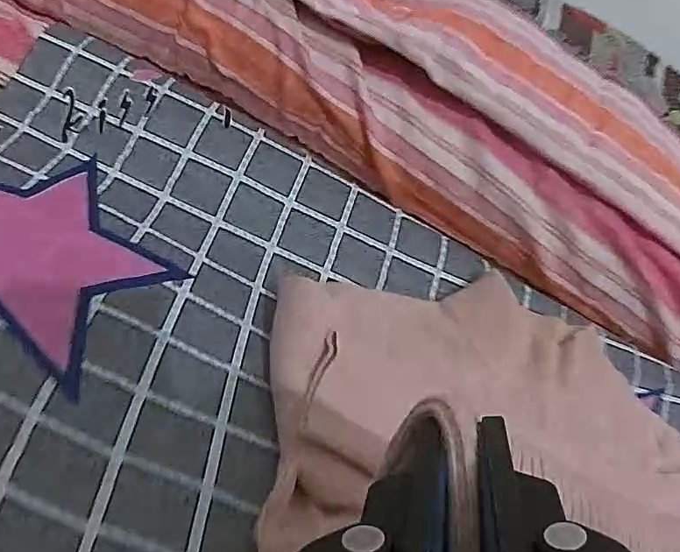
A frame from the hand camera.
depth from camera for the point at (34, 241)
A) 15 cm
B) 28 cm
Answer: B
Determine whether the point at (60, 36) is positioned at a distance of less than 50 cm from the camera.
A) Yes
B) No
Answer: A
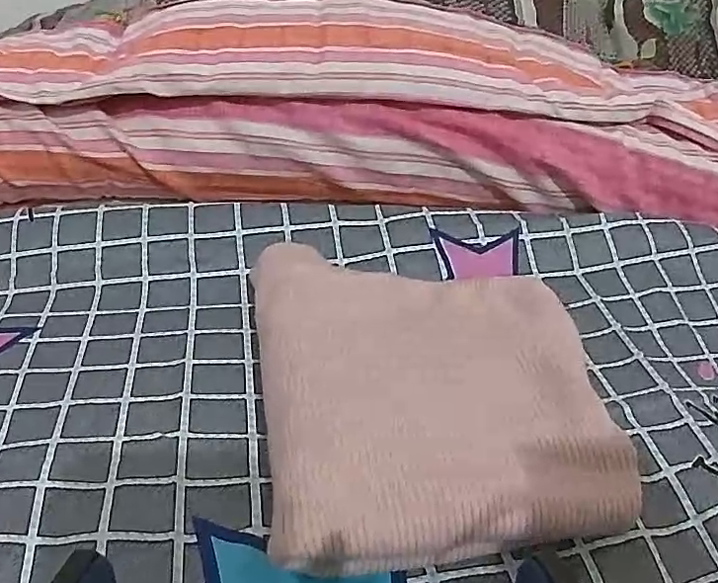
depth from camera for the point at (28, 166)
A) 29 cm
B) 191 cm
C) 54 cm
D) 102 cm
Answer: C
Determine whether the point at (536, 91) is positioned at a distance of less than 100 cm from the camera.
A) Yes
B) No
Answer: A
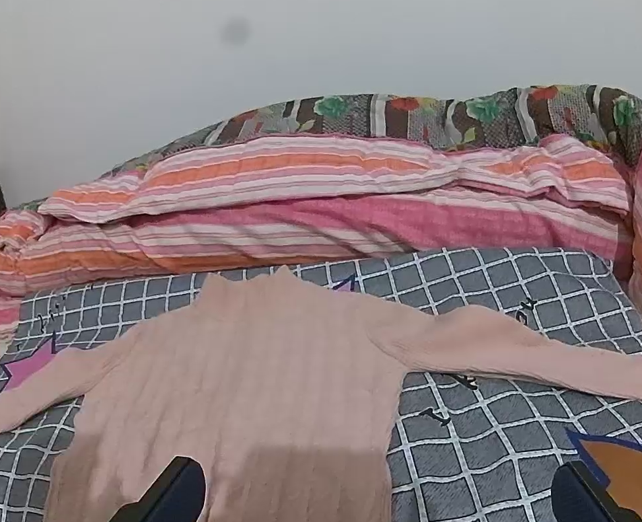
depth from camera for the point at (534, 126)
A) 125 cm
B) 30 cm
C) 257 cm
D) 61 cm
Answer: D
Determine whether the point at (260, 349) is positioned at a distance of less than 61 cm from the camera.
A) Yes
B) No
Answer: A
